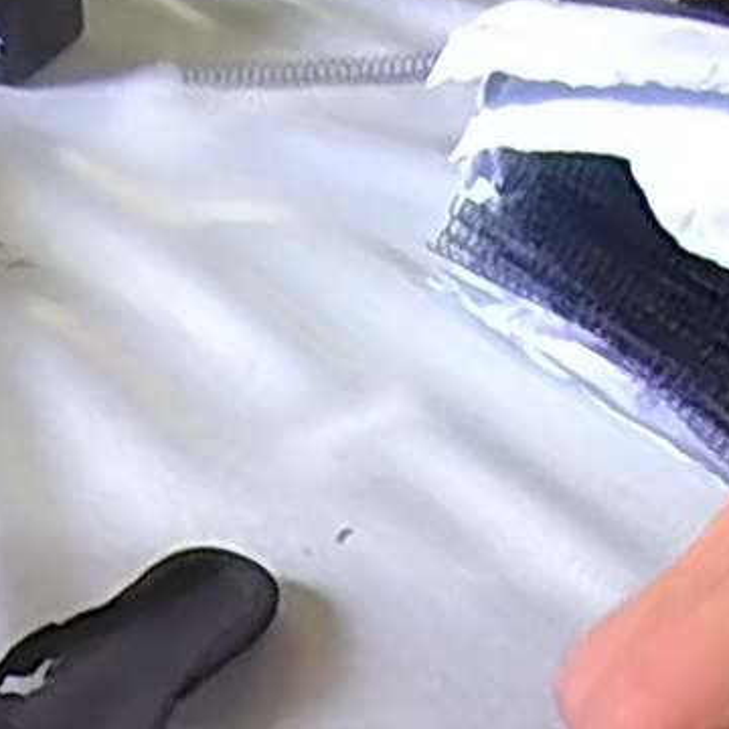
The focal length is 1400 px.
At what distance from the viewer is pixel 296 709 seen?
42.1 cm

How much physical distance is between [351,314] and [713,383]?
14.8 cm

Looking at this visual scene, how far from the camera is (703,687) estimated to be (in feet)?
0.707

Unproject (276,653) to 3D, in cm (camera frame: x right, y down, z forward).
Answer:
(-2.8, 9.1, 43.6)

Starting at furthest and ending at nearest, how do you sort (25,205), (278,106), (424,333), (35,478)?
(278,106) → (25,205) → (424,333) → (35,478)

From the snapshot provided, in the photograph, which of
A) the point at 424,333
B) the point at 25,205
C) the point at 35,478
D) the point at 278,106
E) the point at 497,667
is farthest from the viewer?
the point at 278,106

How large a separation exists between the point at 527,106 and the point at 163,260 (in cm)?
17.7

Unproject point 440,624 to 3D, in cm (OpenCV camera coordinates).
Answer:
(2.4, 8.4, 45.0)

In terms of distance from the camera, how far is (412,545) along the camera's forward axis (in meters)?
0.476

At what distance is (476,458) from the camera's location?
516 mm

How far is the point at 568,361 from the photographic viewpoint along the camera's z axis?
0.555 m

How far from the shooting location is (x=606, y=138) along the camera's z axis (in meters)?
0.518

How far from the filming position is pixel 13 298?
1.885 feet

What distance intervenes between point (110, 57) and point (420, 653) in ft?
1.537

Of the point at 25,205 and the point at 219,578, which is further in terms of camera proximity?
the point at 25,205

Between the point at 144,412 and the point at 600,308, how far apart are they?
0.612ft

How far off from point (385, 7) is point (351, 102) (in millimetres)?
127

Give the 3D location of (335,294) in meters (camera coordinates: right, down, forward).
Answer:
(-0.013, -0.030, 0.597)

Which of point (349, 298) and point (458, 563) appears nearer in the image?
point (458, 563)

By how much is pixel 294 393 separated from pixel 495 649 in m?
0.147

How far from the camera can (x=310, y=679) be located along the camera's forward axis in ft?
1.411

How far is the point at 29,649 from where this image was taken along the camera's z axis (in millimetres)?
413

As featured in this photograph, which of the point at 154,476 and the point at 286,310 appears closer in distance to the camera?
the point at 154,476
